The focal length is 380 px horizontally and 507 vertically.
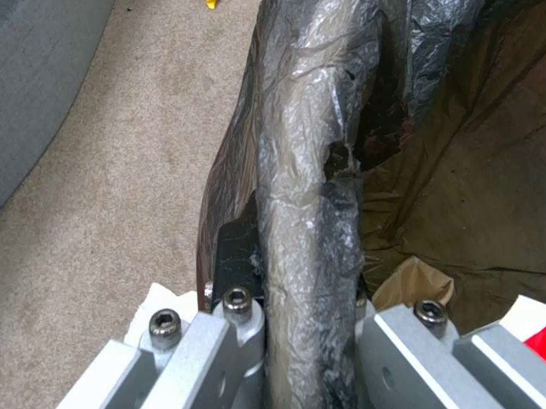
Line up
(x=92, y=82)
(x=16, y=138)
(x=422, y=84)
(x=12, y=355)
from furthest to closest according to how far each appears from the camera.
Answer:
(x=92, y=82)
(x=16, y=138)
(x=12, y=355)
(x=422, y=84)

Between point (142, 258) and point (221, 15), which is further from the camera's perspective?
point (221, 15)

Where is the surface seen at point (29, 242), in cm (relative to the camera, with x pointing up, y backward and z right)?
(-4.3, -53.9, -36.1)

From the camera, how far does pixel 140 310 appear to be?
49.6 centimetres

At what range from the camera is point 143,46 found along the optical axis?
2.364 ft

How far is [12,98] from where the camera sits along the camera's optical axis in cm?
52.3

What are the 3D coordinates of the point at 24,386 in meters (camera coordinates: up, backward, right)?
(-0.171, -0.459, -0.311)

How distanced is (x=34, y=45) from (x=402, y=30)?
596 millimetres

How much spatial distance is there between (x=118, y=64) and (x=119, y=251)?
0.308 meters

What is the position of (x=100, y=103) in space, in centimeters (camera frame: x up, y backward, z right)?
(13.6, -65.6, -30.9)

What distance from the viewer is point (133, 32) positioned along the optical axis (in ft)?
2.422

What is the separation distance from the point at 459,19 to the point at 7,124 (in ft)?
1.975

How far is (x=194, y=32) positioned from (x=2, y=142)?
370 mm

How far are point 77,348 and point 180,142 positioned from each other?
278 mm

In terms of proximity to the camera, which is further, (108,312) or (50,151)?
(50,151)

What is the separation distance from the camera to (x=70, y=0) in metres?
0.607

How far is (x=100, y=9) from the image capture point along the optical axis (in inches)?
28.25

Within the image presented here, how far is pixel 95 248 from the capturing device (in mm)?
538

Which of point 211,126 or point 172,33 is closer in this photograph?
point 211,126

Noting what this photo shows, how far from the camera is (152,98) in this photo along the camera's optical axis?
2.174 feet

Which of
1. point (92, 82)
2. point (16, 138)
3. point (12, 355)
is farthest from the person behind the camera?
point (92, 82)

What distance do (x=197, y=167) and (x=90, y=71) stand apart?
286 millimetres

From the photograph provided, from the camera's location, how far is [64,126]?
63.3 centimetres
